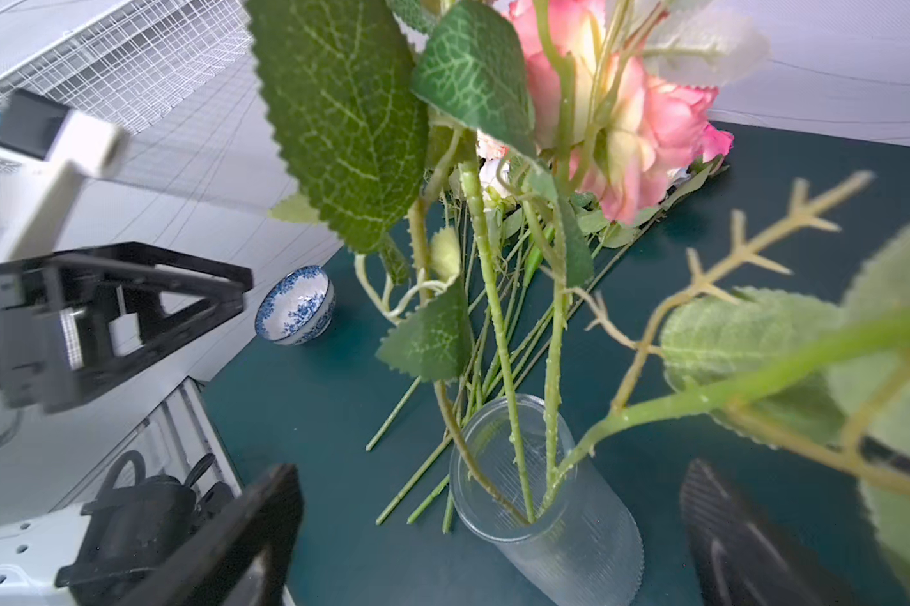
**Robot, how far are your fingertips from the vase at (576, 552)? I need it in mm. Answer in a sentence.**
Right now, the vase at (576, 552) is 186 millimetres from the gripper tips.

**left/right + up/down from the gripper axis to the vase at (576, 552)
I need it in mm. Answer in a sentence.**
To line the gripper up with the vase at (576, 552) in its own frame, it should move 50 millimetres to the right and 160 millimetres down.

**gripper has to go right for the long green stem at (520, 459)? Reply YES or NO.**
YES

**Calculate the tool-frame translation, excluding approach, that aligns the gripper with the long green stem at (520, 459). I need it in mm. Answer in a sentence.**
To center the long green stem at (520, 459) on the tool axis, the gripper moves 17 millimetres to the right and 102 millimetres down.

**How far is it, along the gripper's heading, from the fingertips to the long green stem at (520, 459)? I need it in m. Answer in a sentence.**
To be level with the long green stem at (520, 459), the gripper must still advance 0.090 metres.

